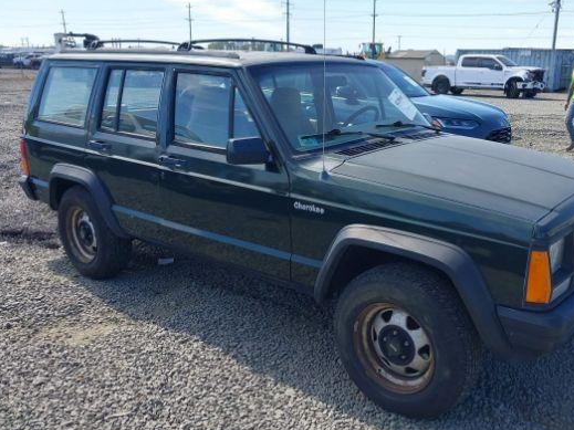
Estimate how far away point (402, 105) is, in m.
4.242
